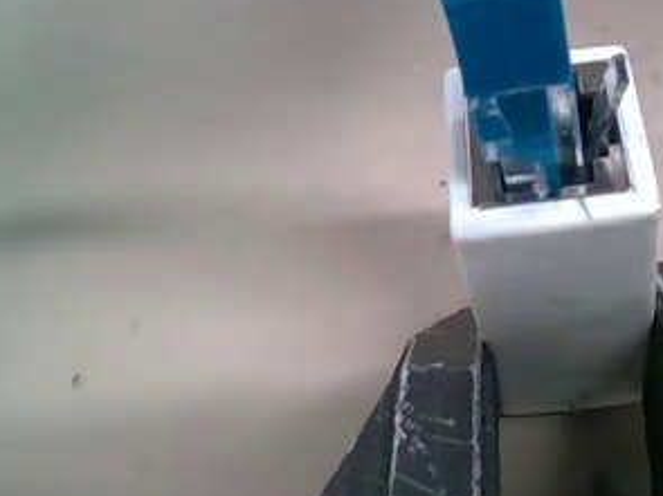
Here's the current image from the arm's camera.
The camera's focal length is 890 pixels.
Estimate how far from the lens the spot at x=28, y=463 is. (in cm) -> About 11.0 centimeters.
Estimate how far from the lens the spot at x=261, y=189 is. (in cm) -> About 12.2 centimeters.
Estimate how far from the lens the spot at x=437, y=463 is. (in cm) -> About 6.8 centimeters.
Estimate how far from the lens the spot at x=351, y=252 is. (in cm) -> About 11.3 centimeters.
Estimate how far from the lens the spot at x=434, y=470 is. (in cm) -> About 6.7 centimeters.
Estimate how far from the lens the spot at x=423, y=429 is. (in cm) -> About 7.1 centimeters.
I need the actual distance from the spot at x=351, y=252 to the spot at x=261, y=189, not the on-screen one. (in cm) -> About 1.7 centimeters.
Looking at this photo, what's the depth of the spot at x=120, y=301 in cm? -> About 11.9 centimeters.
